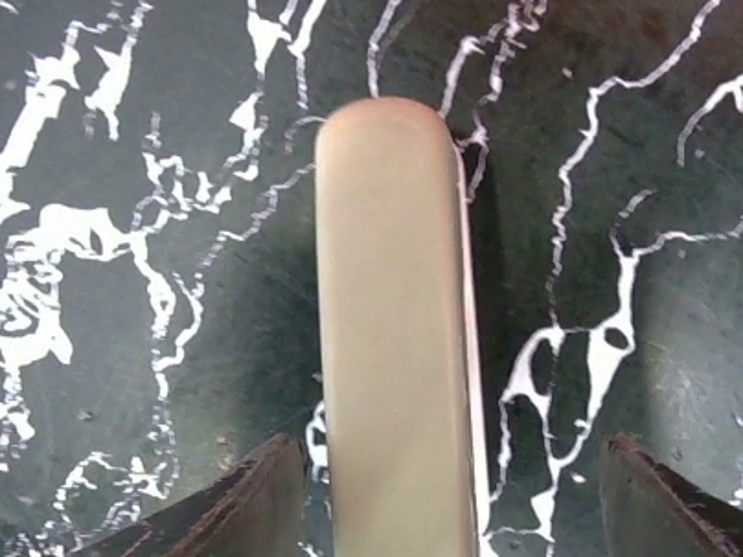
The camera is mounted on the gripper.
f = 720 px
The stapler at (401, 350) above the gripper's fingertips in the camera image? Yes.
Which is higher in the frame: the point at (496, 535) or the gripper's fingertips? The gripper's fingertips.
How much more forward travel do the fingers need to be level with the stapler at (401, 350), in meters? Approximately 0.011 meters.
